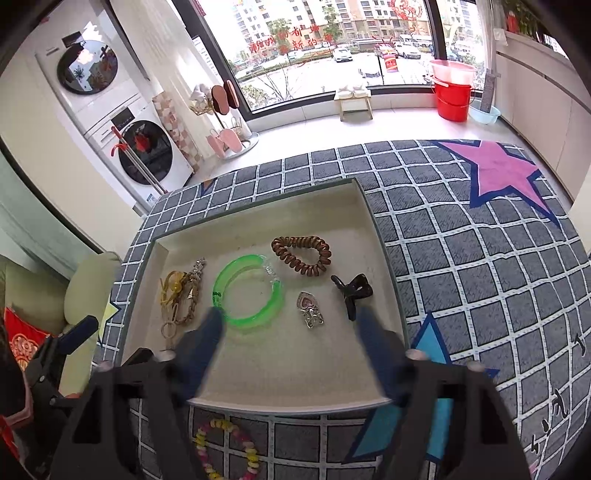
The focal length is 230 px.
estimated depth of the checked cloth at pixel column 461, row 266: 7 inches.
3D distance between the checked cloth at pixel column 461, row 266 and point column 145, row 83: 83 inches.
depth reading for point column 156, row 108: 49 inches.
point column 145, row 83 camera depth: 45 inches.
lens-to-point column 175, row 184 distance: 60 inches.
straight-line distance point column 371, row 189 to point column 152, row 262: 12 inches.
